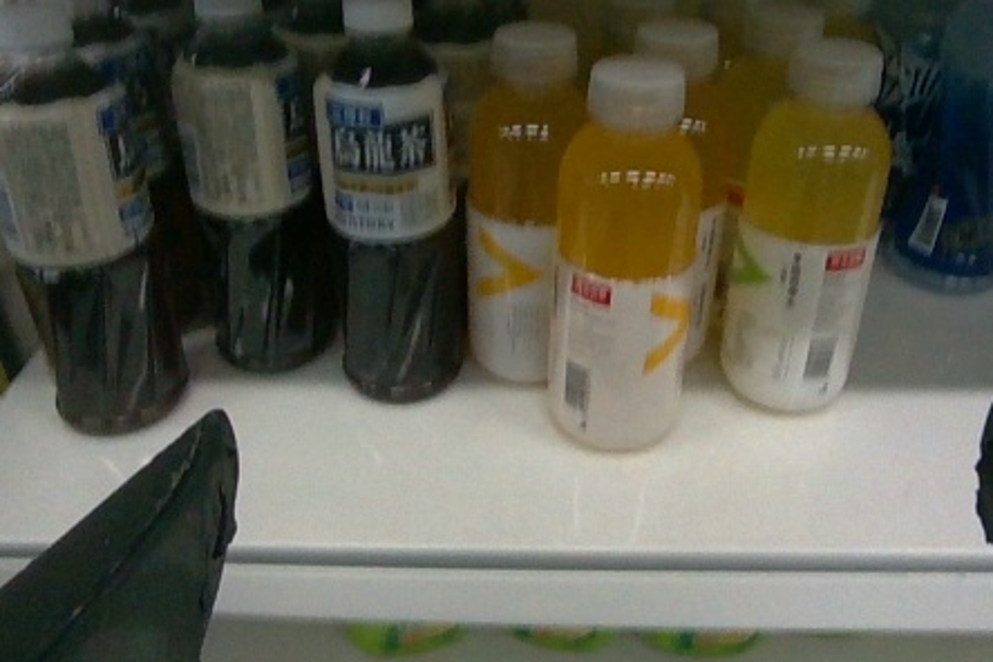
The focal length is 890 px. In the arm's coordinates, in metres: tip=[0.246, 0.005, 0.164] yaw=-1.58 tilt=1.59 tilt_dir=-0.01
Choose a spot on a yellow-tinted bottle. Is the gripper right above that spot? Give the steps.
Yellow-tinted bottle: at (629, 180)
Going straight down, the gripper lands: below the picture
Error right in the picture ≈ 0.038 m
Error up in the picture ≈ 0.266 m
Picture right, in the arm's axes = (cos(yaw), sin(yaw)) = (cos(-1.58), sin(-1.58)) = (-0.009, -1.000)
Picture up, in the arm's axes = (-sin(yaw), cos(yaw)) = (1.000, -0.009)
Move = error right × picture right + error up × picture up = 0.038 × (-0.009, -1.000) + 0.266 × (1.000, -0.009) = (0.266, -0.040) m
Goal = tip + move = (0.246, 0.005) + (0.266, -0.040) = (0.512, -0.035) m
Distance to move = √(0.266² + (-0.040)²) = 0.269 m
Lined up (within 0.02 m)? 0.269 ≥ 0.02, so no
